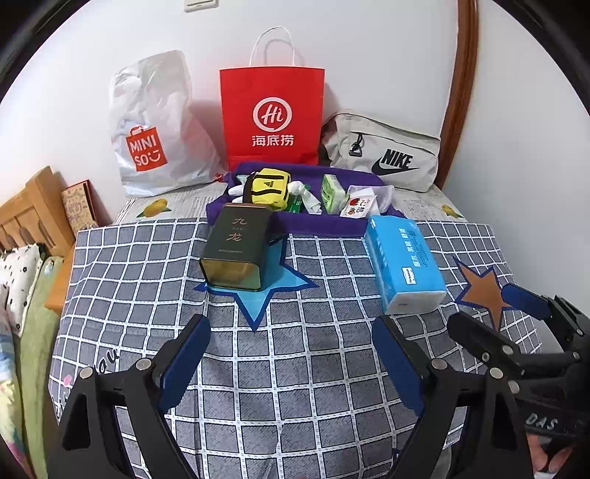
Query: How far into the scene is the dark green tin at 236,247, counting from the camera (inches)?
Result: 11.0 in from the camera.
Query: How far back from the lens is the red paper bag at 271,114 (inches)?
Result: Close to 17.1 in.
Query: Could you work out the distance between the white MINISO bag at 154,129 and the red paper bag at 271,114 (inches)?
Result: ~10.0 in
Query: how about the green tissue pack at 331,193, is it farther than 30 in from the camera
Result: no
